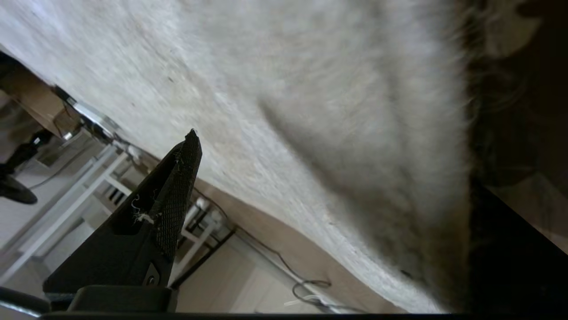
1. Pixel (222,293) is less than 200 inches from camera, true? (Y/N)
Y.
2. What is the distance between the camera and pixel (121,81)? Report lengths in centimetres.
About 36.6 centimetres.
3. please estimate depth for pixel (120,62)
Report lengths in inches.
About 11.8 inches.
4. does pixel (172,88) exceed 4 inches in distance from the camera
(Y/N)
Y.
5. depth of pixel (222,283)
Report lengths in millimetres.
About 2532 millimetres.
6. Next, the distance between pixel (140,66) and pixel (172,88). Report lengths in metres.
About 0.040 metres.
